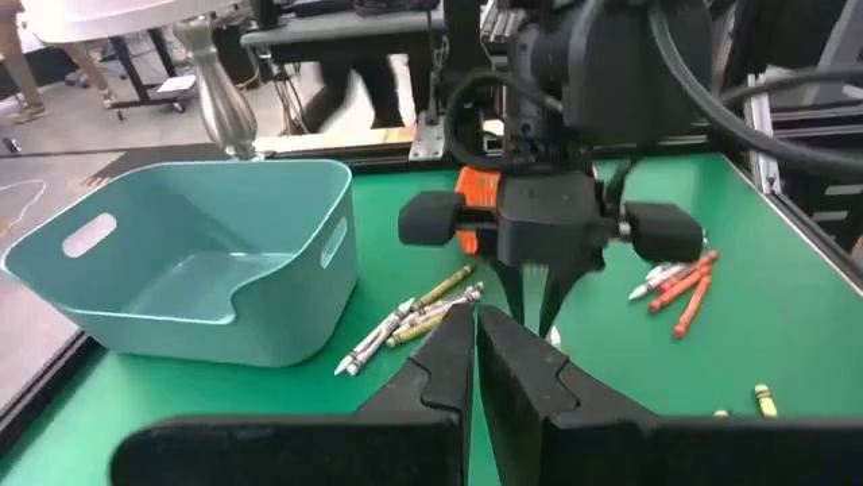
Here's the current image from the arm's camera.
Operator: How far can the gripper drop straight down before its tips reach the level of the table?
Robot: 22.2 cm.
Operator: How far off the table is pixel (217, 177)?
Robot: 10.0 cm.
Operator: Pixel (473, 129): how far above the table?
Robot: 4.9 cm.
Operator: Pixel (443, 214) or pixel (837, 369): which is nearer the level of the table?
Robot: Pixel (837, 369).
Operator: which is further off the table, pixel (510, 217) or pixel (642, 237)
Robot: Pixel (510, 217).
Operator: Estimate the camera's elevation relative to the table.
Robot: 30.6 cm.
